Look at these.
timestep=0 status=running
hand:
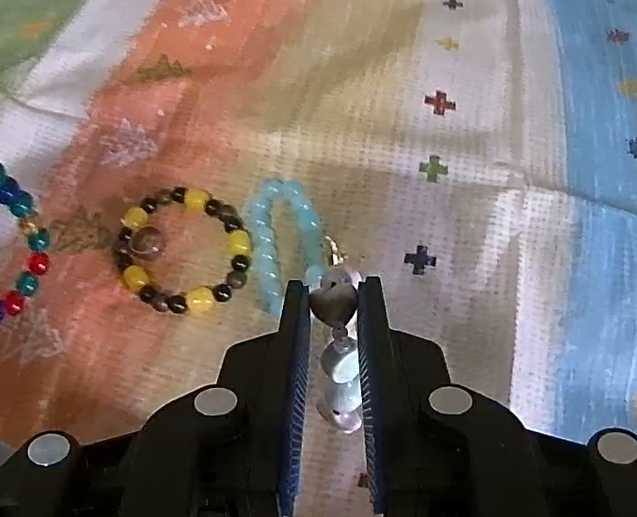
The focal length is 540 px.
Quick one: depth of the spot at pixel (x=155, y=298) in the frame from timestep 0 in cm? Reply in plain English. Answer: 27.0 cm from the camera.
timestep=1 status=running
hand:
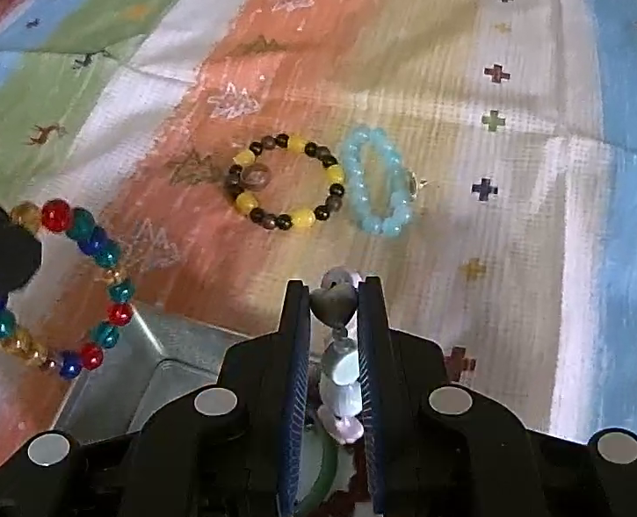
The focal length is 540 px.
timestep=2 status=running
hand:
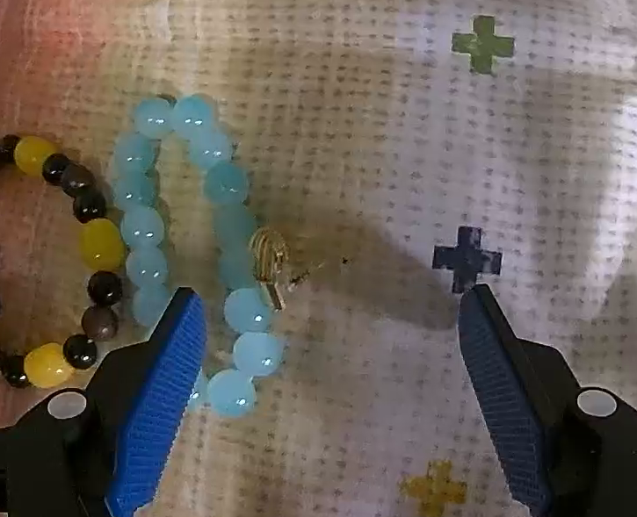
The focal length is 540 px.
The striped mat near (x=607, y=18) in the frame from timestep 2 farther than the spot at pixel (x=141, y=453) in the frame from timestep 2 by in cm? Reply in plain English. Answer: The striped mat near (x=607, y=18) in the frame from timestep 2 sits 4.6 cm further back.
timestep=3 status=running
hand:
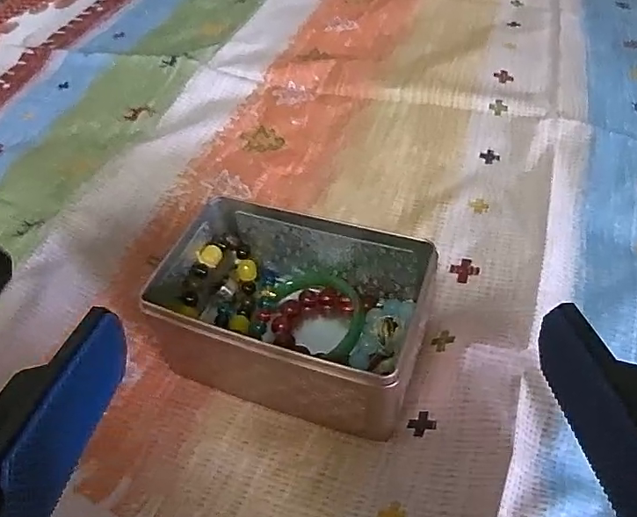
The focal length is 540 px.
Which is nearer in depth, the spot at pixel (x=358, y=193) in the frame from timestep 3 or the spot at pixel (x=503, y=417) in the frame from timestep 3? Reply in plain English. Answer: The nearer one is the spot at pixel (x=503, y=417) in the frame from timestep 3.
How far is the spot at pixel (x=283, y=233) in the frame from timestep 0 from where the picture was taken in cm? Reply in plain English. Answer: 29.1 cm or so.
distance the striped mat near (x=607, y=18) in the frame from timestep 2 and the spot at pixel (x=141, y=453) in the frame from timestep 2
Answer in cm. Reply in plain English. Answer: Roughly 15.6 cm in a straight line.
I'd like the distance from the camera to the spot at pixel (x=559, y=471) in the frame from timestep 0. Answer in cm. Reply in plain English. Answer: Close to 7.0 cm.
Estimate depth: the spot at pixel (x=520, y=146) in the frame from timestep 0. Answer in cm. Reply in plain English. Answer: About 30.8 cm from the camera.
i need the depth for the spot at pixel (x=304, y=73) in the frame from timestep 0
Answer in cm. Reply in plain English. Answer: It's 34.4 cm away.
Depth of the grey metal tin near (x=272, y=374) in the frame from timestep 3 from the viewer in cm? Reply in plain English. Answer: It's 26.5 cm away.
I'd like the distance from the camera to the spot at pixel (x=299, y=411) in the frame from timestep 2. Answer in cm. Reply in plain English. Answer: 12.7 cm.
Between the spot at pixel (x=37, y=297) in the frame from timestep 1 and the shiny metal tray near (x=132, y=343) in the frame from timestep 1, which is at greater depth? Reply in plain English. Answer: The spot at pixel (x=37, y=297) in the frame from timestep 1 is the farther one.
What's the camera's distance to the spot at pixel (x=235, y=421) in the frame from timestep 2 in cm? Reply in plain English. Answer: The spot at pixel (x=235, y=421) in the frame from timestep 2 sits about 13.0 cm away.
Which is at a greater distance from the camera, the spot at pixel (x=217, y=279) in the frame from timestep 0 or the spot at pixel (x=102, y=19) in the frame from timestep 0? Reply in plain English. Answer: The spot at pixel (x=102, y=19) in the frame from timestep 0 is the more distant one.
